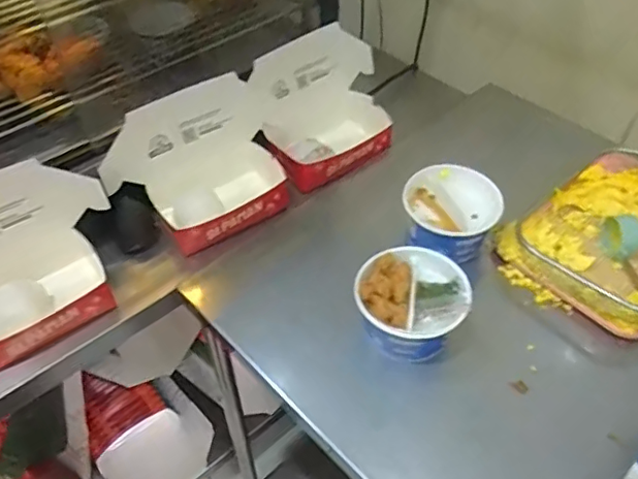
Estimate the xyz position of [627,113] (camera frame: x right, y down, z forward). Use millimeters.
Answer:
(589, -242, 1111)

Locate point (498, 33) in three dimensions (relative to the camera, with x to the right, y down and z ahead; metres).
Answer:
(0.373, -0.429, 1.210)

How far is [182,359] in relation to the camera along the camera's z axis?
1.270 meters

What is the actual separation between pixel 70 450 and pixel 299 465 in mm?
459

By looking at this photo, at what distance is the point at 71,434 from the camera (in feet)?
3.780

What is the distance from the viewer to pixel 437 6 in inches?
48.32

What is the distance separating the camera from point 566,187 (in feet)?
2.638

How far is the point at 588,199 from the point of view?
80.6 centimetres

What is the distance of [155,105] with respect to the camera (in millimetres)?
768

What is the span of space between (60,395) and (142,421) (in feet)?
0.573

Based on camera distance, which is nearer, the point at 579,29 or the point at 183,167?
the point at 183,167

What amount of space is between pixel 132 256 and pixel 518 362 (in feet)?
1.741

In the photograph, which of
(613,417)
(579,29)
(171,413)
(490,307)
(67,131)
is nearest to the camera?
(613,417)

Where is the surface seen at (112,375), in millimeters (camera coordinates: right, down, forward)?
(-428, 281, 1203)

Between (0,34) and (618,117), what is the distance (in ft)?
3.460

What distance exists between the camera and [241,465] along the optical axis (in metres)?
1.216

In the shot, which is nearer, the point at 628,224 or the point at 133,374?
the point at 628,224

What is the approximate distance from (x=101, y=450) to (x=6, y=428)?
0.604 ft

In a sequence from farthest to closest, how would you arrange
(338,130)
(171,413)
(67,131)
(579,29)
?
(171,413)
(579,29)
(338,130)
(67,131)

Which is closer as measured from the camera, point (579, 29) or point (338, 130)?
point (338, 130)

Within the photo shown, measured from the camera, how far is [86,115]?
828mm

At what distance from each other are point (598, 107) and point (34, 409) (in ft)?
4.081

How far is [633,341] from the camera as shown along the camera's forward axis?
2.192 feet
